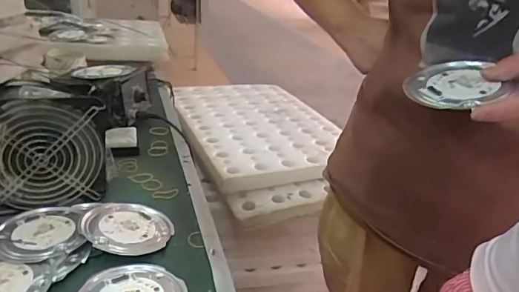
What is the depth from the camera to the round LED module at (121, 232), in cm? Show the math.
Edge pixels: (79, 228), (174, 231)
True size across the view ≈ 11.4 cm
Apparent size = sqrt((174 - 79)^2 + (231 - 228)^2) = 95 px
Focal length ≈ 430 px
Depth = focal length * true size / apparent size = 430 * 11.4 / 95 = 51.6 cm
